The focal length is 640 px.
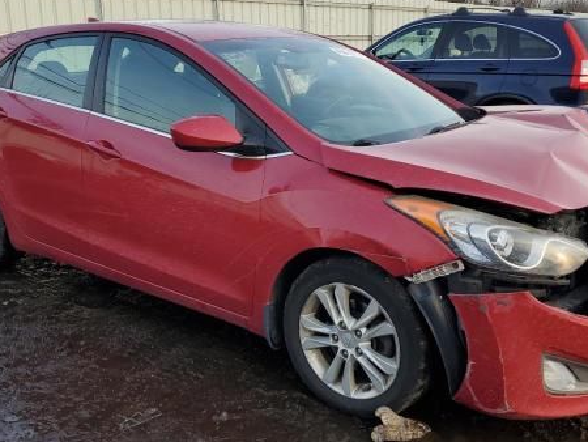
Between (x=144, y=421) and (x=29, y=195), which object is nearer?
(x=144, y=421)

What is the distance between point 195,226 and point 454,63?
5465mm

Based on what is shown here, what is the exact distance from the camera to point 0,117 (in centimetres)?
410

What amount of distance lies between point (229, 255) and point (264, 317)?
33 centimetres

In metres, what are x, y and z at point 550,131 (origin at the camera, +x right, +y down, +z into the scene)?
(1.31, -0.46, 3.26)

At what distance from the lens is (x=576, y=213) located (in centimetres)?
272

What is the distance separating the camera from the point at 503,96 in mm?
7206

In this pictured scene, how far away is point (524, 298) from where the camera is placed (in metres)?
2.29

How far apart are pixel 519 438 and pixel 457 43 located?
5.94 meters

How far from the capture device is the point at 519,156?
8.96 ft

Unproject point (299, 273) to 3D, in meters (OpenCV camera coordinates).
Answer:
(0.03, 0.23, 2.84)

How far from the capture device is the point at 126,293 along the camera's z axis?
4206mm

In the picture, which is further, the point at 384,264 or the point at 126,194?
the point at 126,194

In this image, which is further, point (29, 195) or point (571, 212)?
point (29, 195)

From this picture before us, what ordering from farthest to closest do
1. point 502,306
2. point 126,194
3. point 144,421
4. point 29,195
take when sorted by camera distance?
point 29,195 > point 126,194 > point 144,421 > point 502,306

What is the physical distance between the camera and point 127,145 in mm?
3348

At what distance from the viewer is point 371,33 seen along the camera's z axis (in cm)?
2018

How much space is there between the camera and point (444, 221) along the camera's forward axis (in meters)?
2.42

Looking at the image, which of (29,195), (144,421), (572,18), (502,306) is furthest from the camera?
(572,18)

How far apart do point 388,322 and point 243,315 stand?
0.78m

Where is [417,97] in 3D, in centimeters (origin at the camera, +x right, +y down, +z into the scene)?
(72, -73, 375)

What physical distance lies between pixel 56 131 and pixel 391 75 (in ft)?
6.56

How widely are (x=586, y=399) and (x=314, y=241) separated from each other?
3.94 ft
